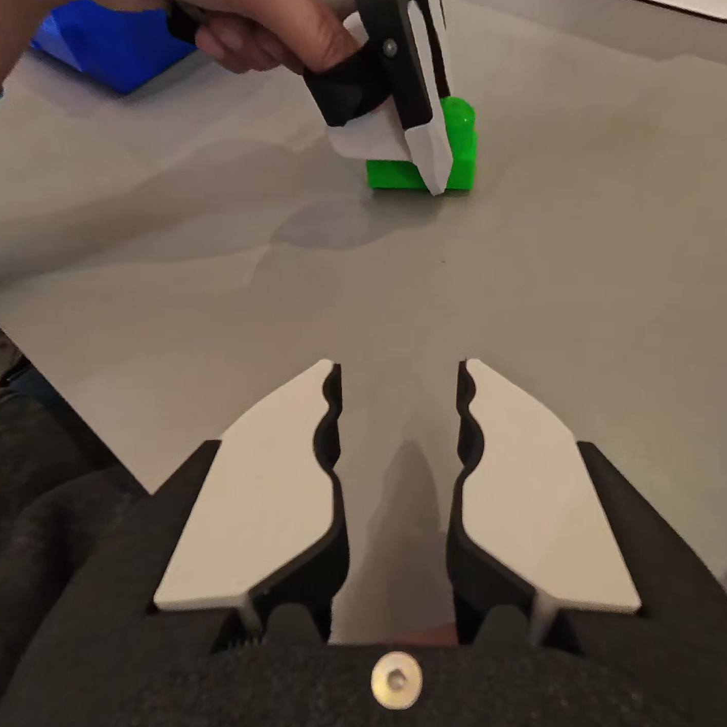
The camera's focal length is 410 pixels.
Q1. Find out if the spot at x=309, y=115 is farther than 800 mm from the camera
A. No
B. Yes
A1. A.

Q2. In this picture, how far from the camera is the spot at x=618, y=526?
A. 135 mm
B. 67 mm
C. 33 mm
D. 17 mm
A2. B.

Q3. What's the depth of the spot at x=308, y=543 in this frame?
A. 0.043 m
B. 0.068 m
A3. B.

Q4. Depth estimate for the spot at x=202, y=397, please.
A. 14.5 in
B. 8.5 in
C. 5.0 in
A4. B.

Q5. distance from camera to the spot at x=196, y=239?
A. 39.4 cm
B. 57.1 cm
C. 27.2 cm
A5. C.

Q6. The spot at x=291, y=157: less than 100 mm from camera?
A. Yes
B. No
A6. B.

